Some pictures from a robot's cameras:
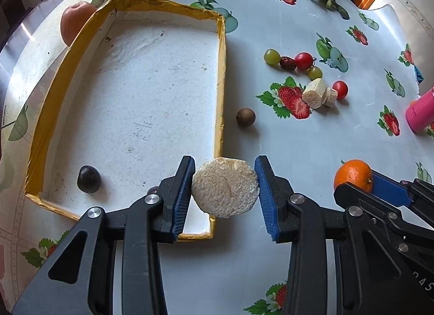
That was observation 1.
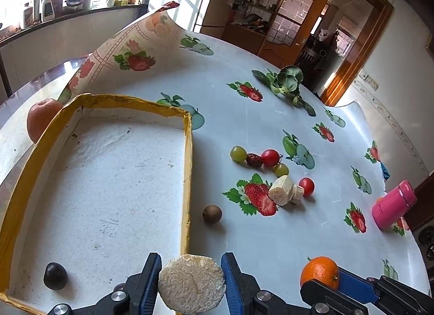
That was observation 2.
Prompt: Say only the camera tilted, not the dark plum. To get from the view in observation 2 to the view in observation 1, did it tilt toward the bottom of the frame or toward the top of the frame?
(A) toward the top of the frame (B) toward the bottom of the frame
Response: (B)

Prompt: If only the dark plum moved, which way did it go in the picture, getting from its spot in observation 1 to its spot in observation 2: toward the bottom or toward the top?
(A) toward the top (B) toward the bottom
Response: (B)

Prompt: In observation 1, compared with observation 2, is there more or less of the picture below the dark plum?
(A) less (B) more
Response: (B)

